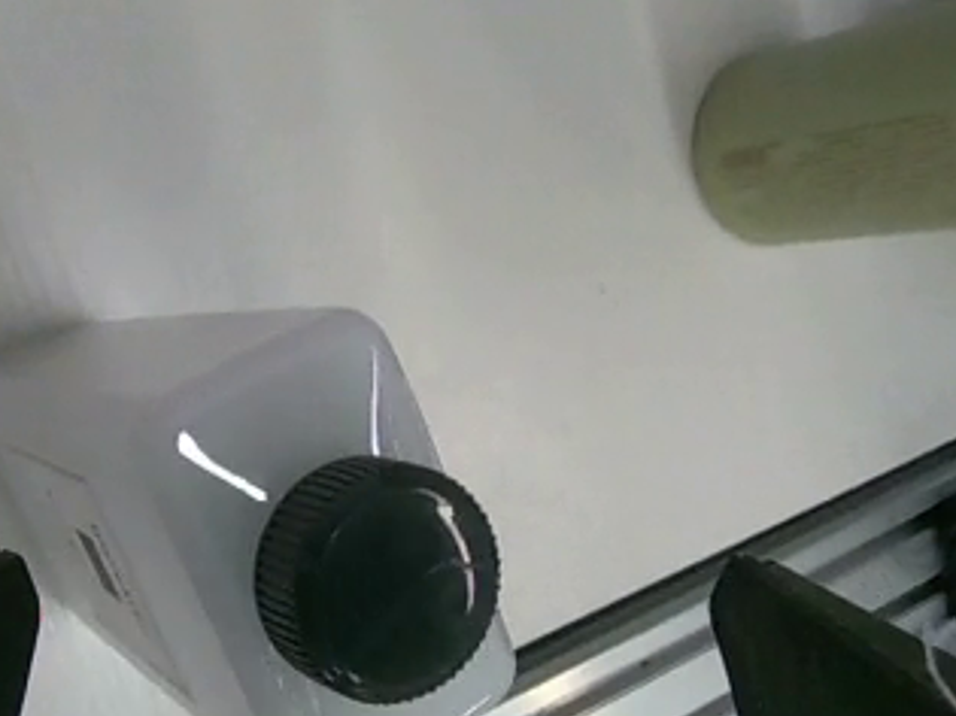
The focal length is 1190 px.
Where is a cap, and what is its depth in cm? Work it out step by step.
Location: (374, 550)
Edge pixels: (377, 459), (377, 702)
Apparent size = 702 − 459 = 243 px
True size ≈ 3.4 cm
Distance from the camera = focal length × true size / apparent size = 1190 × 3.4 / 243 = 16.7 cm
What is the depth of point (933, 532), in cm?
49.6
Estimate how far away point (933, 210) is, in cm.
35.6
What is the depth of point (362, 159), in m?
0.357
